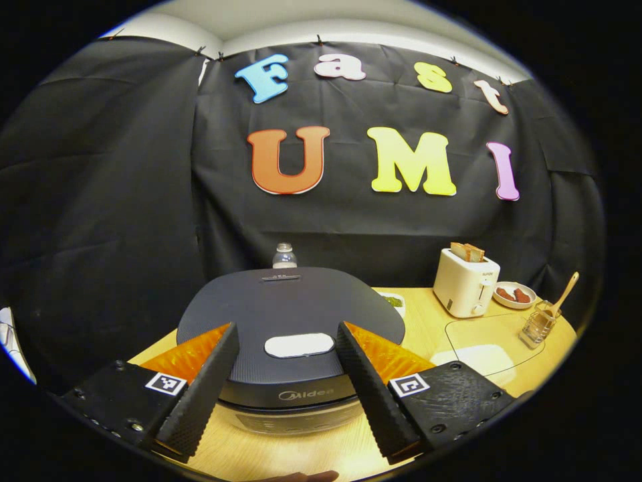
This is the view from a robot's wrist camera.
[request] Let me know the depth of the shut rice cooker near (291, 314). Give it in centimeters. Format: JSON
[reply] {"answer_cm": 19.3}
[request] Is the point at (258, 316) nearer to the point the photo was taken from than the point at (335, 358)? Format: JSON
[reply] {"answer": false}
[request] From where the camera is, is the point at (255, 314) the more distant one compared to the point at (291, 149)? Format: JSON
[reply] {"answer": false}
[request] Ranking the point at (307, 364) and the point at (165, 372) by distance from the camera, which comes out farther? Format: JSON
[reply] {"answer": "point at (307, 364)"}
